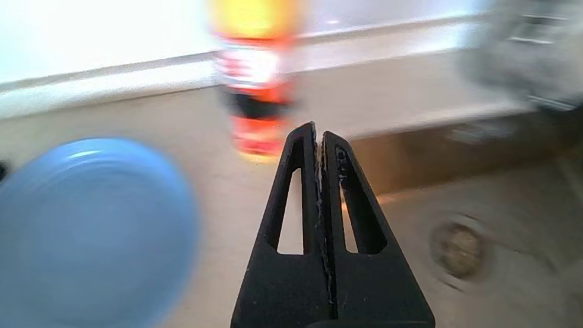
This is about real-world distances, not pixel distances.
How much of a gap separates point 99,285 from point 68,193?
0.097m

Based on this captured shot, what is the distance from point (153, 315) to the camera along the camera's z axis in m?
0.327

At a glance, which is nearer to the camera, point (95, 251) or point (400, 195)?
point (95, 251)

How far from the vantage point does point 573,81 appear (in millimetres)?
447

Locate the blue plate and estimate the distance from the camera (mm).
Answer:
(74,239), 353 mm

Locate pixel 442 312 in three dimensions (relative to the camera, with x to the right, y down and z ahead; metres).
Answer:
(0.184, 0.182, 0.481)

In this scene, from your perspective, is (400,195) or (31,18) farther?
(400,195)

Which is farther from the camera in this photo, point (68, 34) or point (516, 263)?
point (516, 263)

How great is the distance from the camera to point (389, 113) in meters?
0.408

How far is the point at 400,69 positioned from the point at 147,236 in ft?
1.054

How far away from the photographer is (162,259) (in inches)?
13.71

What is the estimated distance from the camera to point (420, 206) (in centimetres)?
53.4

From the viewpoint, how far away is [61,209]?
1.188ft

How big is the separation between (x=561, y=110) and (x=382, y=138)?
0.213 metres

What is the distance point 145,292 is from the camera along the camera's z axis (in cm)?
33.7

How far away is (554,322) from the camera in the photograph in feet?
1.590

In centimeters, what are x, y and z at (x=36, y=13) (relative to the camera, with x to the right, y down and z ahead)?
(-23.5, -13.9, 34.3)

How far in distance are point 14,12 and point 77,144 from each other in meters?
0.131
